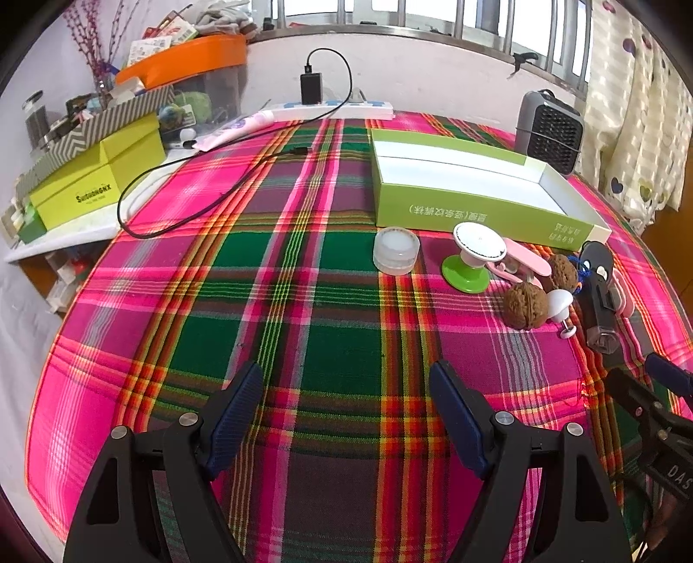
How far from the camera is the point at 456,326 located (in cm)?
13.6

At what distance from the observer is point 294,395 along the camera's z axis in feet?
0.370

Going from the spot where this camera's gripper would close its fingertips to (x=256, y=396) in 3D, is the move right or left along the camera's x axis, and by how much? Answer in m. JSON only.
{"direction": "left", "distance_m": 0.037}

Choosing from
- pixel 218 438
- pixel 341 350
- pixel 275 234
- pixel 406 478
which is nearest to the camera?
pixel 218 438

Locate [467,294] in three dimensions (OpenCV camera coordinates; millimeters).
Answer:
(73, 0, 150)

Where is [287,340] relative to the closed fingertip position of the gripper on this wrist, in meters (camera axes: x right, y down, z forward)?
(-0.029, -0.012, 0.000)

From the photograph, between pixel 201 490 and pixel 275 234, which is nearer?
pixel 201 490

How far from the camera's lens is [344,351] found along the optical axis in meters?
0.128

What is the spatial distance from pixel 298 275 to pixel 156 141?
392mm

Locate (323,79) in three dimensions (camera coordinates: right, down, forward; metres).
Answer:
(-0.053, -0.506, 0.474)

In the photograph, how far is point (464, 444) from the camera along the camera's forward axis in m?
0.071

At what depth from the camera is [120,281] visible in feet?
0.516

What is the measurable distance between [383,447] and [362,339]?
54 millimetres

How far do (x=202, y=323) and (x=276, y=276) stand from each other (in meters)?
0.053

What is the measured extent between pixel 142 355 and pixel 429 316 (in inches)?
6.62

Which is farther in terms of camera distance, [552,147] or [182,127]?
[182,127]

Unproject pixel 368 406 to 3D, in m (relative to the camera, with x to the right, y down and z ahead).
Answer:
(0.010, 0.049, 0.110)

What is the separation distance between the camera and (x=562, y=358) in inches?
4.67

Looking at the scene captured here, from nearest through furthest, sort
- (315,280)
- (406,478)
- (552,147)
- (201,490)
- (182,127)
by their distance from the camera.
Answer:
(201,490)
(406,478)
(315,280)
(552,147)
(182,127)

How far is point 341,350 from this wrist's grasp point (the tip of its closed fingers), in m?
0.008

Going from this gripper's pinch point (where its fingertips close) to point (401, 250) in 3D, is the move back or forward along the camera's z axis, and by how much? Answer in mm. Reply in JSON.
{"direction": "forward", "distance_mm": 19}

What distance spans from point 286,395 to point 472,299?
11.6 cm

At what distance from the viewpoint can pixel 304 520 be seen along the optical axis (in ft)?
0.251

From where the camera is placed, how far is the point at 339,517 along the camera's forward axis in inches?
3.06

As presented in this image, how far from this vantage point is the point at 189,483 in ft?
0.146

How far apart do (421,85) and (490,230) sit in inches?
22.41

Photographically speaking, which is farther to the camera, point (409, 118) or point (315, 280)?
point (409, 118)
